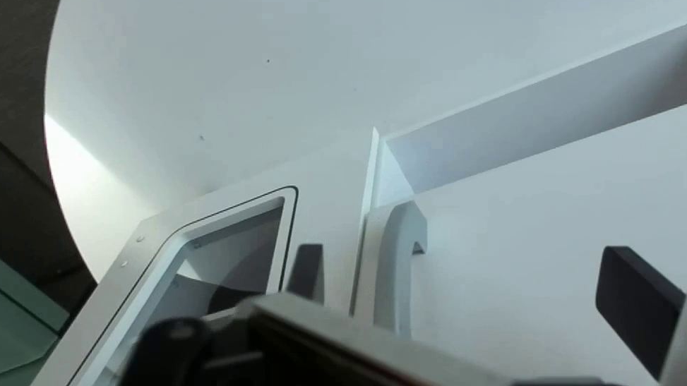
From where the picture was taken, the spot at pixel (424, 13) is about 413 mm away.
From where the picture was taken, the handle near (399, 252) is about 232 mm away.
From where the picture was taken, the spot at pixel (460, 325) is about 219 mm away.
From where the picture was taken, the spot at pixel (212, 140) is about 517 mm away.
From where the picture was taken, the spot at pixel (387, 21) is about 421 mm away.
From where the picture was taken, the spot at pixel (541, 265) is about 223 mm away.
